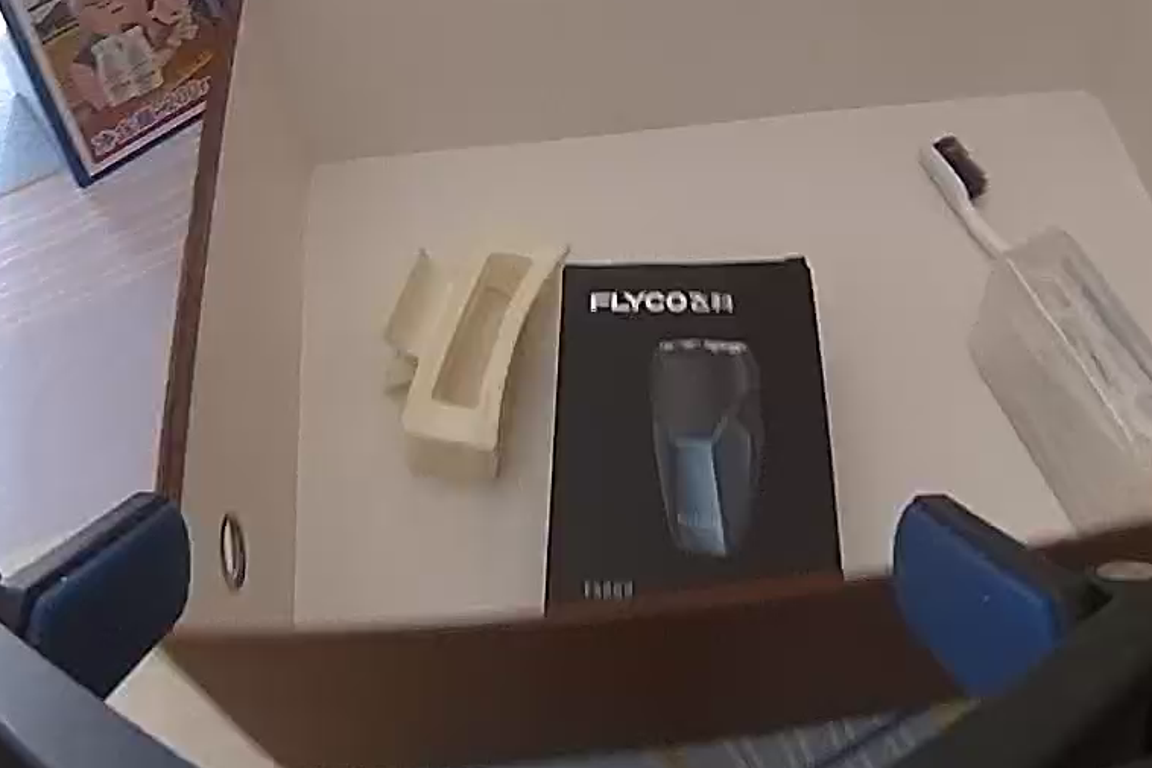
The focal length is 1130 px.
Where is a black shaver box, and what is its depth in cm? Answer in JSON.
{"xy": [696, 466], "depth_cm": 30.9}
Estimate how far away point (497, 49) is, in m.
0.41
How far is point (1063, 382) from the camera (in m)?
0.32
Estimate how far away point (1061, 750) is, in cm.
6.8
